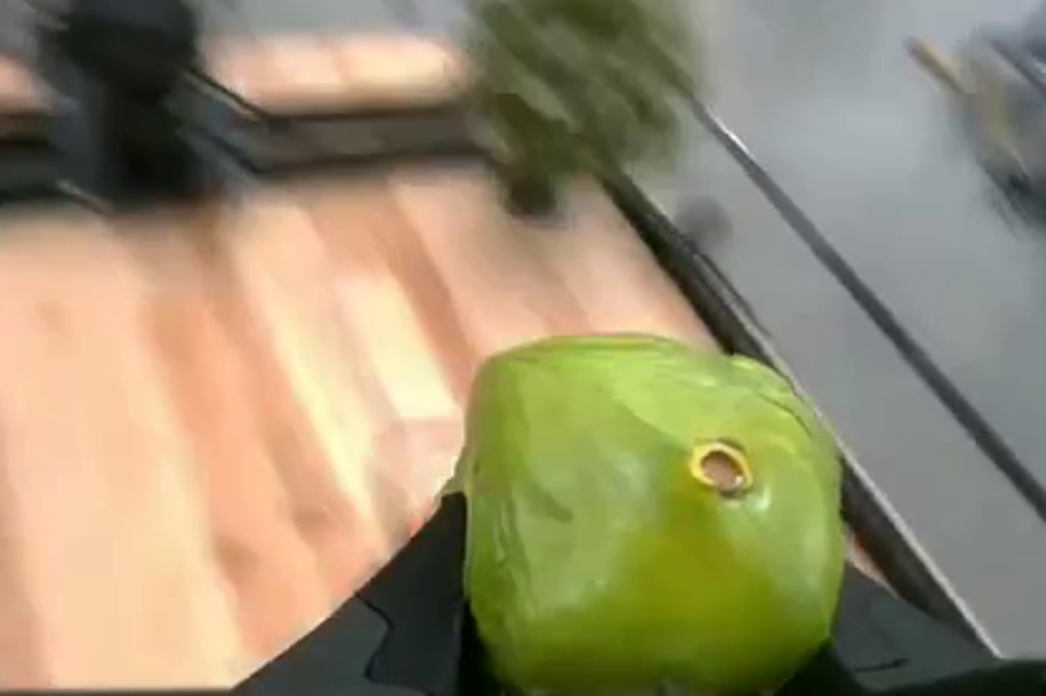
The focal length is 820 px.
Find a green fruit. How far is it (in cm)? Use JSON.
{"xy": [651, 460], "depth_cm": 6.9}
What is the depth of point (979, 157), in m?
2.76
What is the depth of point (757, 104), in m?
2.64
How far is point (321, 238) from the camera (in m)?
0.61
